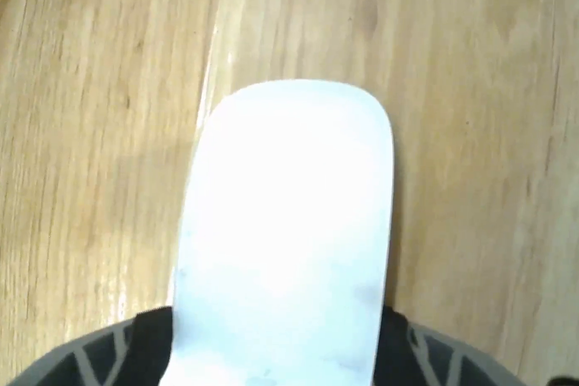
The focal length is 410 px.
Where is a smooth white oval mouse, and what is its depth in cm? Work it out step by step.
Location: (284, 237)
Edge pixels: (178, 255), (384, 280)
Span in the image = √((384 − 178)² + (280 − 255)²) = 208 px
Real span ≈ 5.2 cm
Distance = focal length × real span ÷ span in the image = 410 × 5.2 ÷ 208 = 10.2 cm
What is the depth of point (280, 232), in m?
0.099
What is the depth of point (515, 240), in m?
0.108
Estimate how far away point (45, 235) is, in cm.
14.8
